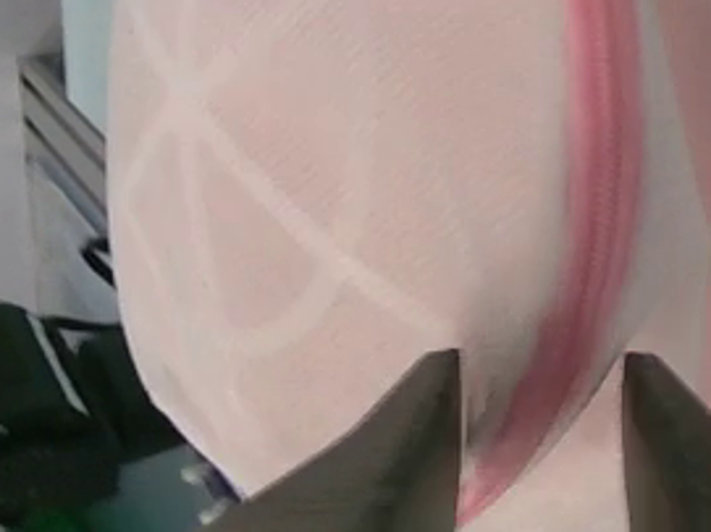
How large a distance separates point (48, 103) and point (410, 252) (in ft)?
1.964

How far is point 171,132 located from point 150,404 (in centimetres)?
31.0

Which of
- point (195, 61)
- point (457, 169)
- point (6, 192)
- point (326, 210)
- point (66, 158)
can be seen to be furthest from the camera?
point (6, 192)

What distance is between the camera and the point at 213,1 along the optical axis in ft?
0.579

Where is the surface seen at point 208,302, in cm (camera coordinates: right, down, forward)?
(-2.6, 0.7, 19.3)

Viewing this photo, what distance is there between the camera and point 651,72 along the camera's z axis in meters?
0.126

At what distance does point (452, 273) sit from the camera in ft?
0.469

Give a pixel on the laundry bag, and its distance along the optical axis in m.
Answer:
(329, 87), 0.157 m

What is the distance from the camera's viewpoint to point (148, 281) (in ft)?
0.692

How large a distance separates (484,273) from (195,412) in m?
0.086

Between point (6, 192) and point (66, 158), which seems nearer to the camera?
point (66, 158)

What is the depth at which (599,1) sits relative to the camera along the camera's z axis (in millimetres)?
122

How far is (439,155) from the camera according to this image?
0.466 ft

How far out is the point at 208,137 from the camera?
0.183 meters

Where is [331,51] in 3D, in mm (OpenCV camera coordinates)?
(-3, -32, 155)

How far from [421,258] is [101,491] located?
36.3 centimetres

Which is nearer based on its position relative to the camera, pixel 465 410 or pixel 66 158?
pixel 465 410

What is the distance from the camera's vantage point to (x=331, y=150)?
0.159 meters
